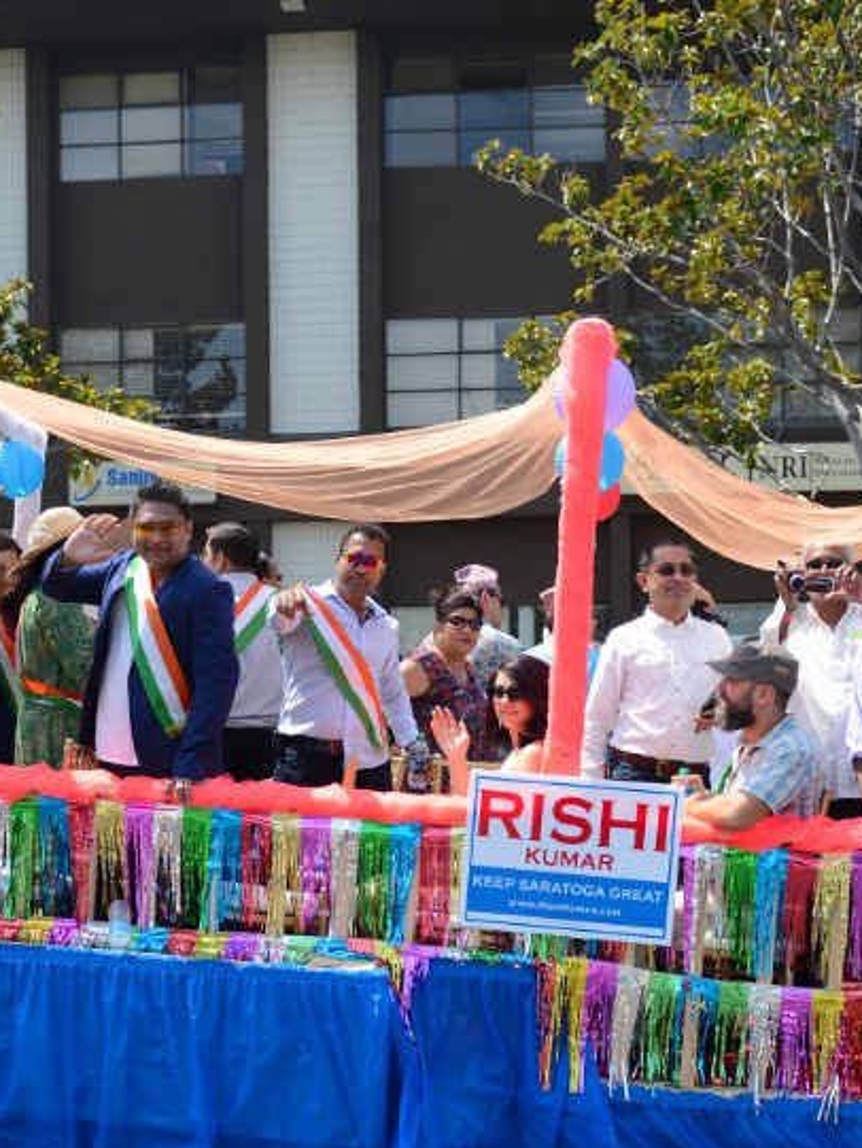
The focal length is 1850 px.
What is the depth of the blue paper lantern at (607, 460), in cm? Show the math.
Edge pixels: (554, 461), (625, 461)
Actual span ≈ 24.3 cm
Span in the image = 625 - 554 = 71 px
Distance = focal length * actual span / span in the image = 1850 * 24.3 / 71 = 633.2 cm
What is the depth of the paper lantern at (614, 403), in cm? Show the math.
Edge pixels: (553, 395), (637, 395)
Actual span ≈ 23.8 cm
Span in the image = 637 - 553 = 84 px
Distance = focal length * actual span / span in the image = 1850 * 23.8 / 84 = 524.2 cm
